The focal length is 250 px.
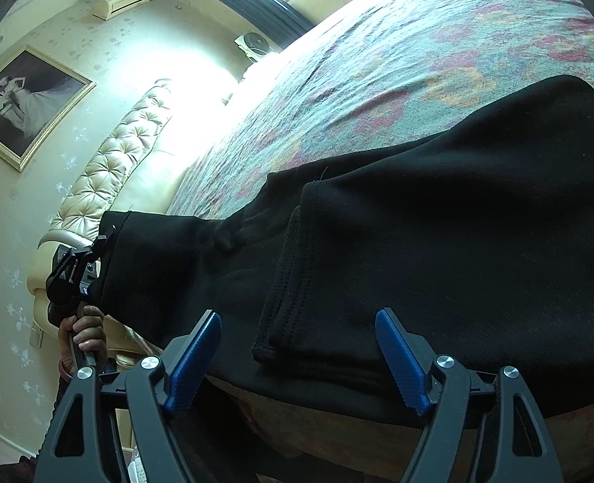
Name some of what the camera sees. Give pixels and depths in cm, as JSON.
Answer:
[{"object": "tufted cream headboard", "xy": [108, 175], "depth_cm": 97.6}, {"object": "floral bedspread", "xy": [379, 66], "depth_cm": 29.4}]

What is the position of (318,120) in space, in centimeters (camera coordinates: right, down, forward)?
(3.1, -17.7, 33.5)

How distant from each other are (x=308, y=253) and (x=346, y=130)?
0.176 metres

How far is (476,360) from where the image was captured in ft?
0.262

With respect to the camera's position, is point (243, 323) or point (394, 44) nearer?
point (243, 323)

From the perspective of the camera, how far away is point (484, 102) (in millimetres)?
142

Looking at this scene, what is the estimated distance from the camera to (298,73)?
600mm

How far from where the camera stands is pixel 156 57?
1.462 metres

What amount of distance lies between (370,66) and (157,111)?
1442 mm

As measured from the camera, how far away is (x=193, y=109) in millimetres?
1351

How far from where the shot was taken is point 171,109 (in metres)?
1.276

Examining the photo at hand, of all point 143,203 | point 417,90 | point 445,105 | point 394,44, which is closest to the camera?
point 445,105

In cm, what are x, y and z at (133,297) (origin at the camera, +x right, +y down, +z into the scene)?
(-22.2, 7.5, 27.9)

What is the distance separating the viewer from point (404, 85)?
0.752ft

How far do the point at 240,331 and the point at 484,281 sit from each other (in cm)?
18.9

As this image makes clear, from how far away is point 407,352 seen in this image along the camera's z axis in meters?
0.079

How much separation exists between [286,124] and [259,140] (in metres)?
0.108

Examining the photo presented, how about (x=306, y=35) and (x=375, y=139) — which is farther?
(x=306, y=35)
